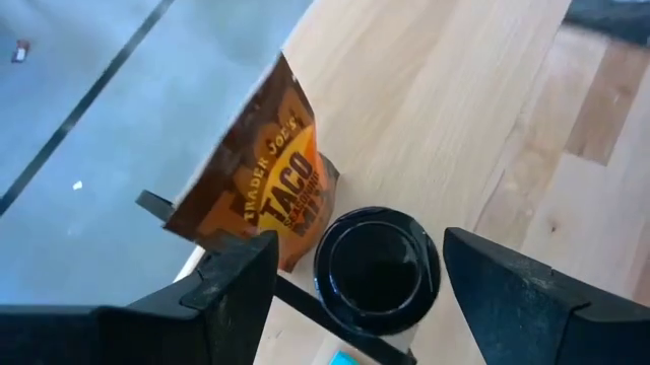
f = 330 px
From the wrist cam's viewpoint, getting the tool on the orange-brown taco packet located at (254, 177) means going up.
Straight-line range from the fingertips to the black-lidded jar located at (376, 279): 0.014 m.
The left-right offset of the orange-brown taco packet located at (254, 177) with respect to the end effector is 0.040 m left.
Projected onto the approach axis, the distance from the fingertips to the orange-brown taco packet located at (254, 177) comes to 0.032 m.
